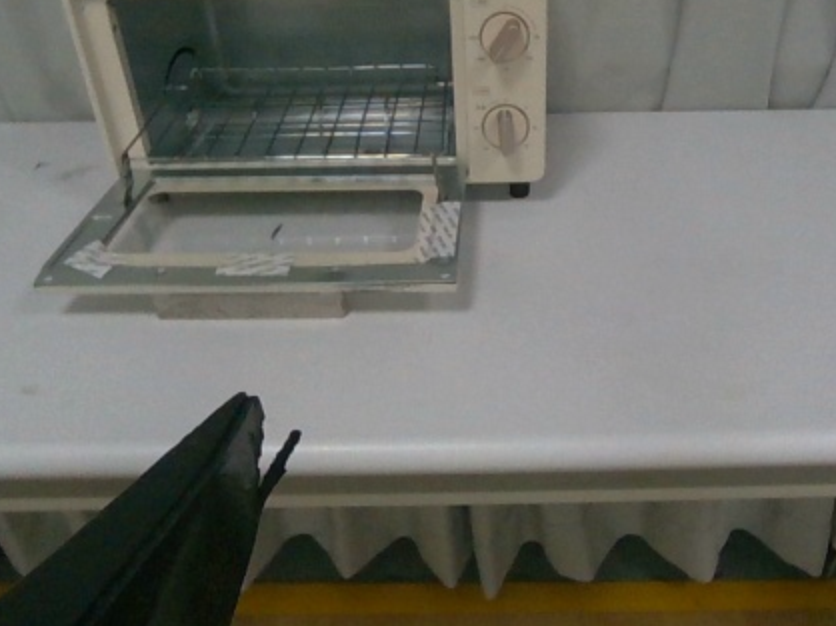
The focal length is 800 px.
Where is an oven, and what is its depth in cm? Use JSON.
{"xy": [309, 89], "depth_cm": 78.9}
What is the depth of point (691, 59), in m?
0.779
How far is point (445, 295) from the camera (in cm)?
56.3
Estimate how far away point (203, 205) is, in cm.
64.1
